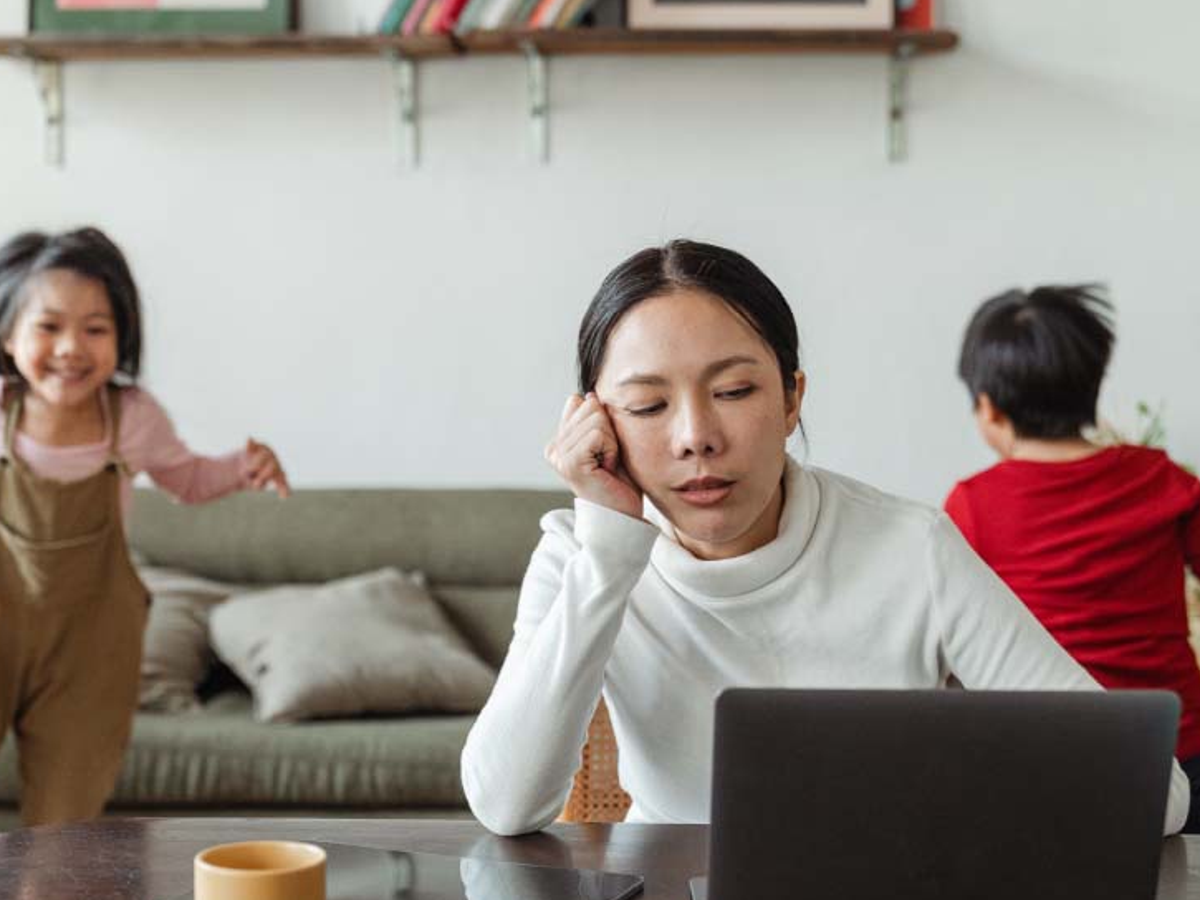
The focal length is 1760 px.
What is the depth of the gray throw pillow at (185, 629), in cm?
316.8
